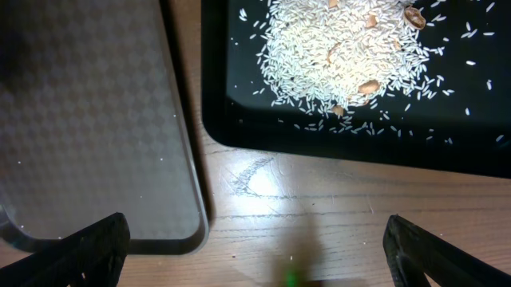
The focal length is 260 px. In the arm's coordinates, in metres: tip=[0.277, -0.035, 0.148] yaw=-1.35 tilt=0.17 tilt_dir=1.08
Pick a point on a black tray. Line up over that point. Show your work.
Black tray: pixel (240, 116)
Going straight down, the gripper lands at: (276, 127)
Gap right in the picture ≈ -0.034 m
Gap up in the picture ≈ 0.009 m
Picture right, in the arm's axes = (cos(yaw), sin(yaw)) = (cos(-1.35), sin(-1.35)) = (0.219, -0.976)
Picture up, in the arm's axes = (-sin(yaw), cos(yaw)) = (0.976, 0.219)
Move = gap right × picture right + gap up × picture up = -0.034 × (0.219, -0.976) + 0.009 × (0.976, 0.219) = (0.001, 0.035) m
New position = tip + move = (0.277, -0.035) + (0.001, 0.035) = (0.278, 0.000) m
Distance to move = √(0.001² + 0.035²) = 0.035 m
Already lined up (within 0.02 m)? 0.035 ≥ 0.02, so no
